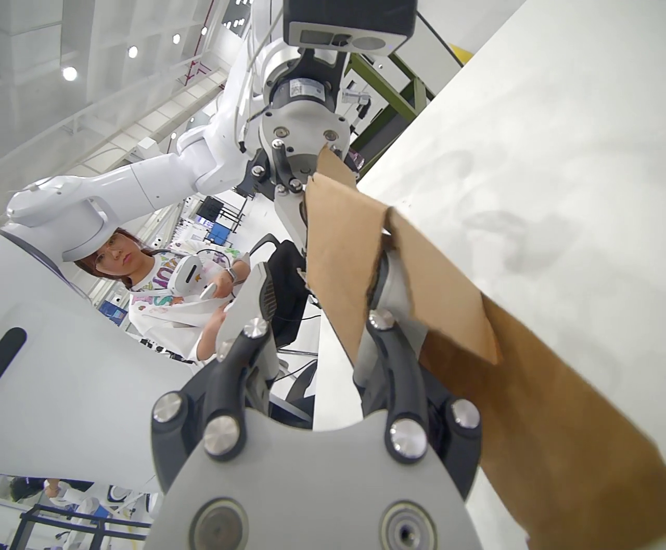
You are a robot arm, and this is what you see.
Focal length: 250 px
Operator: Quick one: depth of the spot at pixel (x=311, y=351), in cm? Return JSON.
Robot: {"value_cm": 109.7}
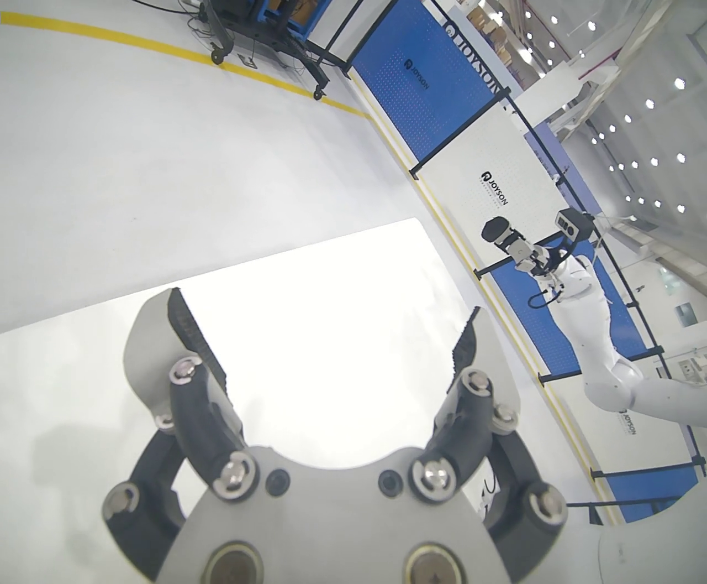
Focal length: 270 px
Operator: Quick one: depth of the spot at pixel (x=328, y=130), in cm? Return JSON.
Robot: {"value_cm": 216.6}
